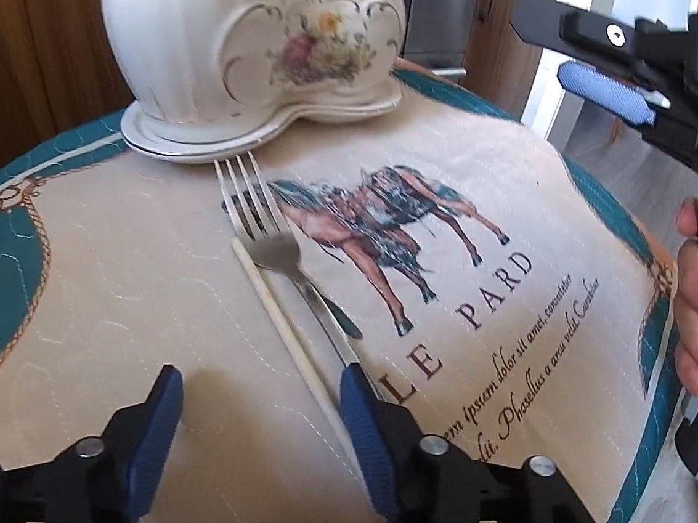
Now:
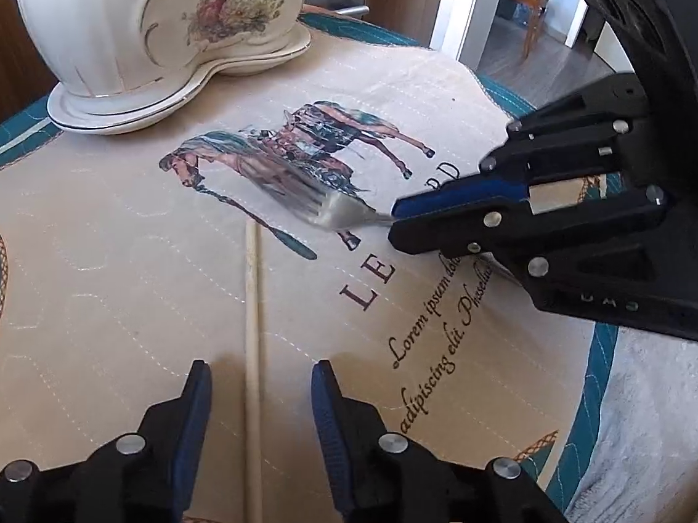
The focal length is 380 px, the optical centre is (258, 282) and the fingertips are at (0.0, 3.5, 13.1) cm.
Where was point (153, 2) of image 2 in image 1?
[236, 33]
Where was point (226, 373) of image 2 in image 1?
[236, 435]
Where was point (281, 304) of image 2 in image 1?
[315, 380]
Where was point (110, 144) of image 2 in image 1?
[176, 173]
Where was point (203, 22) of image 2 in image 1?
[289, 62]
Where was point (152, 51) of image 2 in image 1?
[231, 84]
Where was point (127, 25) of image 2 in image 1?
[207, 53]
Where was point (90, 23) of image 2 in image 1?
[170, 45]
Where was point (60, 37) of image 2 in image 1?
[138, 53]
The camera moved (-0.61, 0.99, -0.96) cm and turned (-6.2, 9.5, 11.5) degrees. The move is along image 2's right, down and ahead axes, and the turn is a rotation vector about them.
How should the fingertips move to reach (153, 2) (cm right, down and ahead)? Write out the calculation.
Same point in image 1: (236, 33)
Lens distortion: too large to triangulate
Depth ~ 12.7 cm
Right of the camera ~ -4.6 cm
Down from the camera ~ -12.1 cm
From the fingertips = (right, down, depth) - fingertips = (-4.6, -12.1, 12.7) - (0.0, 3.5, 13.1) = (-4.6, -15.6, -0.4) cm
If I closed now, would that point be between the fingertips? no
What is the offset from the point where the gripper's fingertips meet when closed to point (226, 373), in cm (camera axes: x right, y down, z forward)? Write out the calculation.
Same point in image 1: (236, 435)
Lens distortion: too large to triangulate
Depth ~ 12.9 cm
Right of the camera = (x - centre x) * depth / focal length = (226 - 258) * 12.9 / 380 = -1.1 cm
Down from the camera = (y - centre y) * depth / focal length = (373 - 282) * 12.9 / 380 = 3.1 cm
From the fingertips = (right, down, depth) - fingertips = (-1.1, 3.1, 12.9) - (0.0, 3.5, 13.1) = (-1.1, -0.4, -0.2) cm
If I closed now, would that point be between the fingertips? yes
